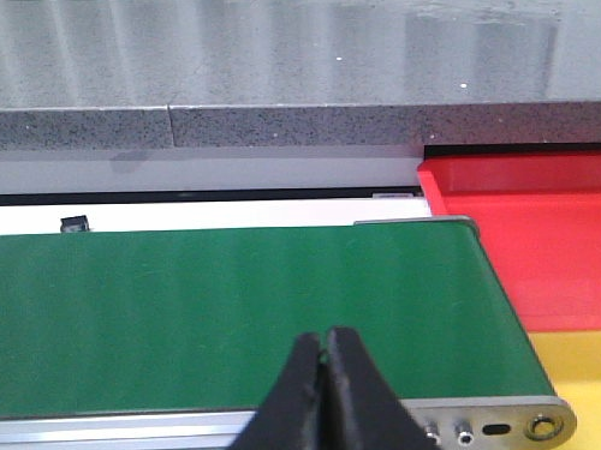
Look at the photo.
Prompt: is the surface at (146, 220) behind the surface at (573, 310) depth-wise
Response: yes

Prompt: How far does the surface at (557, 147) lie from the point of view of this shot?
Response: About 20.8 in.

Prompt: Which object has the greater depth, the surface at (274, 408) or the surface at (10, 100)?
Response: The surface at (10, 100) sits farther back.

Prompt: The surface at (463, 89) vs the surface at (102, 243), which is nearer the lens?
Response: The surface at (102, 243) sits closer.

Prompt: Estimate the true distance between the surface at (463, 89) and the surface at (573, 310).
Response: They're about 8.9 in apart.

